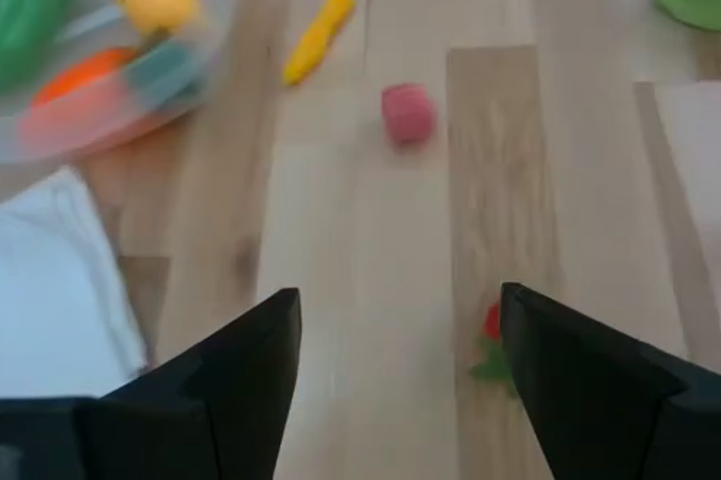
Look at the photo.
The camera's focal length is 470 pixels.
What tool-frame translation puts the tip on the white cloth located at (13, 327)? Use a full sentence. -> In the tool frame, the white cloth located at (13, 327) is offset from the fingertips by 170 millimeters left, 64 millimeters down and 91 millimeters forward.
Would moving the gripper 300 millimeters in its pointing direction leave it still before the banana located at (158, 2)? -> No
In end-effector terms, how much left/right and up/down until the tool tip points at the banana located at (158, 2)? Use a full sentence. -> Depth aside, aligning with the banana located at (158, 2) needs a move of 113 millimeters left and 82 millimeters up.
